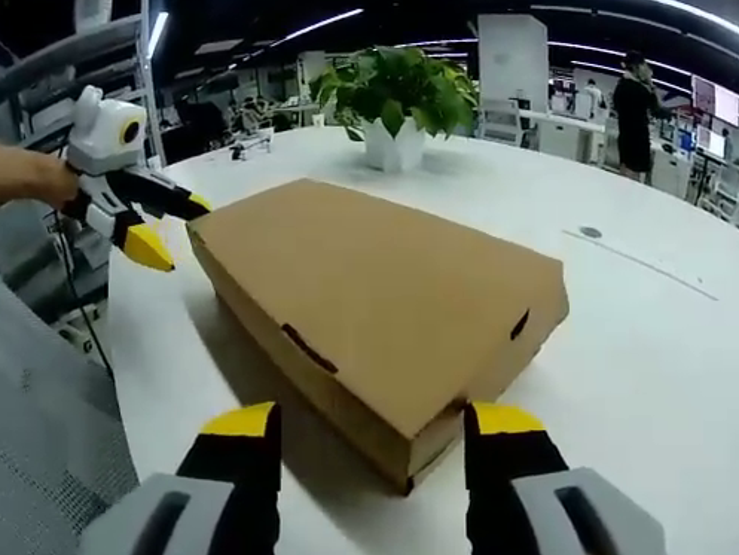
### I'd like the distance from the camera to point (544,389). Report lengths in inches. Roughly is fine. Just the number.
8

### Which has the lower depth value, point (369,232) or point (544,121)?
point (369,232)

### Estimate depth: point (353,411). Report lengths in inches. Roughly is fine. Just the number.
5

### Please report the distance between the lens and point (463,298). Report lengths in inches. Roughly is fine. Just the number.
6

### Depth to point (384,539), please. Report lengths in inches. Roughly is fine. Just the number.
5

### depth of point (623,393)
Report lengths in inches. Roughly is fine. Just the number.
7

